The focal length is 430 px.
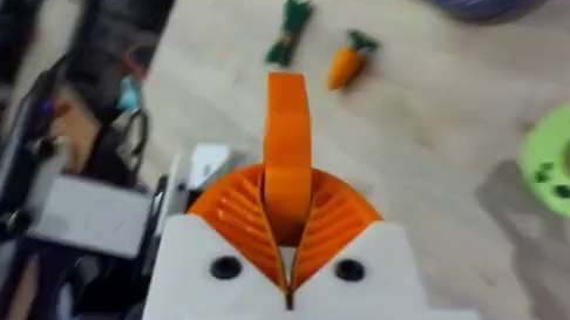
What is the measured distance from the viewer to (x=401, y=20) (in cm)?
47.3

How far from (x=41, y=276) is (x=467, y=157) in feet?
3.654

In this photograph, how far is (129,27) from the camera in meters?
2.834

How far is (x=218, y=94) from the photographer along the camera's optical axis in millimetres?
715

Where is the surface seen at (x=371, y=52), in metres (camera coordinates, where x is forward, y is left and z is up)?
(0.496, -0.099, 0.125)

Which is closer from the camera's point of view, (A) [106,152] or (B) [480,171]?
(B) [480,171]

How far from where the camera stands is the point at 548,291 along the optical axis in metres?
0.319

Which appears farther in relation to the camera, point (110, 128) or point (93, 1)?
point (93, 1)

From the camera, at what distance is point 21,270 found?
1.545 meters

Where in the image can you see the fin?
(286,137)

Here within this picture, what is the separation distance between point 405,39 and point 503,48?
0.355ft

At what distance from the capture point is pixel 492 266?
1.153 feet

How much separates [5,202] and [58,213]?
0.040 meters

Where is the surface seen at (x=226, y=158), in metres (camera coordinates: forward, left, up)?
(0.357, 0.048, 0.001)

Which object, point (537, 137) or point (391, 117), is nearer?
point (537, 137)

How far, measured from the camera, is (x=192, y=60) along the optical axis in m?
0.808

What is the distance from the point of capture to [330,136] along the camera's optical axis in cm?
51.3

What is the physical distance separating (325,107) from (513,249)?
0.264 metres
